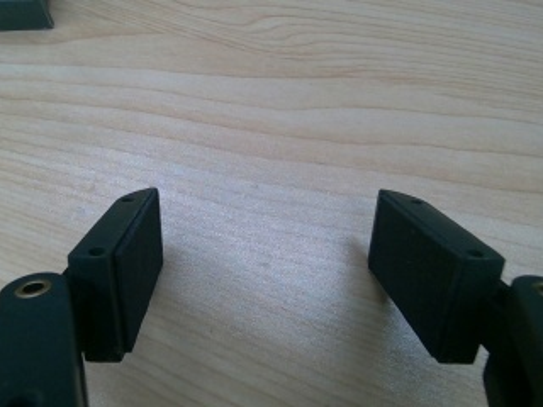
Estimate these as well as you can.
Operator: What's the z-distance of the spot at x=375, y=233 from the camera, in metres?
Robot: Around 0.092 metres.
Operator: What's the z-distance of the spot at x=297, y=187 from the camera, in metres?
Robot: Around 0.118 metres.
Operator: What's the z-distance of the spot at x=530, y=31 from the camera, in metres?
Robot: Around 0.166 metres.
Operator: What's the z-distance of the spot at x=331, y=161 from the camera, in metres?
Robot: Around 0.124 metres.
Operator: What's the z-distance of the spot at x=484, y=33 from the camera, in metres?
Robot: Around 0.163 metres.
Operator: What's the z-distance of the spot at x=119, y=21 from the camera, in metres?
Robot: Around 0.153 metres.
